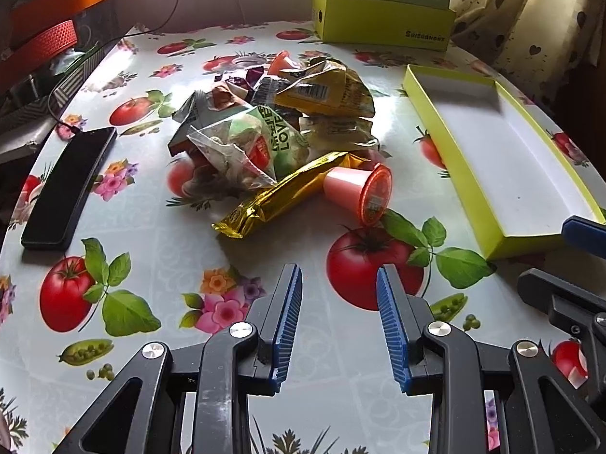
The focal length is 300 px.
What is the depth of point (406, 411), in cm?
13.6
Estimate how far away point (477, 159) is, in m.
0.292
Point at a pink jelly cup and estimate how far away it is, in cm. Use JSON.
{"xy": [363, 193], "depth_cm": 19.8}
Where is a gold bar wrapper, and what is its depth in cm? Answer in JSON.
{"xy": [275, 199], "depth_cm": 21.0}
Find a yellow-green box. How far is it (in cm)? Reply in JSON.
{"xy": [342, 19], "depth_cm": 47.1}
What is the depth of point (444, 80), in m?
0.382
